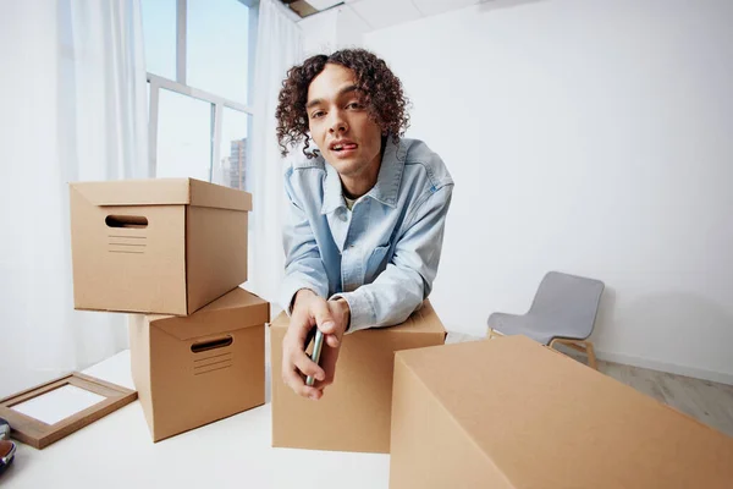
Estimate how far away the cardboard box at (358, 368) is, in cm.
55.1
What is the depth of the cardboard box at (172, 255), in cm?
59.9
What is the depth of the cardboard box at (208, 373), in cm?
60.4
